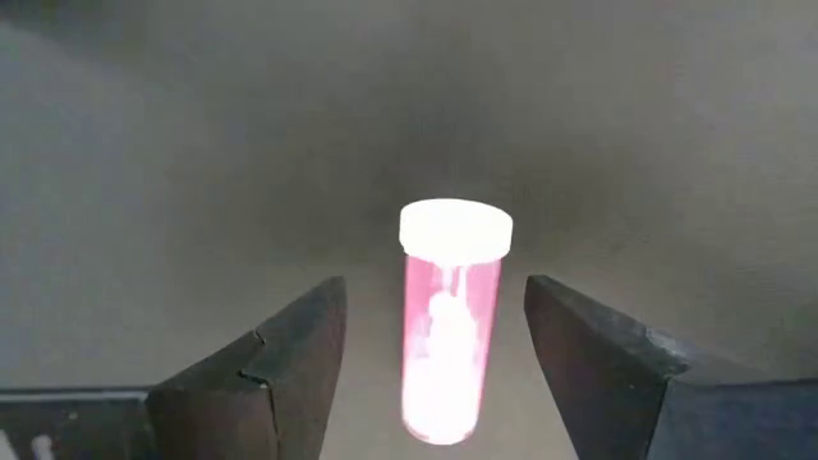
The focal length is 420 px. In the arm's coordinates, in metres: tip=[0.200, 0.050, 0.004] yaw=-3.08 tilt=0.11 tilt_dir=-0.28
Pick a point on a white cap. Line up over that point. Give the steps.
White cap: pixel (441, 243)
Where the gripper would land: (446, 301)
Offset right in the image ≈ -0.002 m
Offset up in the image ≈ 0.019 m
Image right, in the arm's axes = (cos(yaw), sin(yaw)) = (cos(-3.08), sin(-3.08)) = (-0.998, -0.062)
Image up, in the arm's axes = (-sin(yaw), cos(yaw)) = (0.062, -0.998)
Move = offset right · image right + offset up · image up = -0.002 · (-0.998, -0.062) + 0.019 · (0.062, -0.998) = (0.003, -0.019) m
Target = tip + move = (0.200, 0.050) + (0.003, -0.019) = (0.203, 0.031) m
Distance to move = √(0.003² + (-0.019)²) = 0.019 m
Lined up before moving (within 0.02 m)? 0.019 < 0.02, so yes
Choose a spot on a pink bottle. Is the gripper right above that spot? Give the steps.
Pink bottle: pixel (453, 266)
Where the gripper would land: (446, 301)
Offset right in the image ≈ 0.001 m
Offset up in the image ≈ 0.014 m
Image right, in the arm's axes = (cos(yaw), sin(yaw)) = (cos(-3.08), sin(-3.08)) = (-0.998, -0.062)
Image up, in the arm's axes = (-sin(yaw), cos(yaw)) = (0.062, -0.998)
Move = offset right · image right + offset up · image up = 0.001 · (-0.998, -0.062) + 0.014 · (0.062, -0.998) = (0.000, -0.014) m
Target = tip + move = (0.200, 0.050) + (0.000, -0.014) = (0.200, 0.036) m
Distance to move = √(0.000² + (-0.014)²) = 0.014 m
Lined up (within 0.02 m)? 0.014 < 0.02, so yes
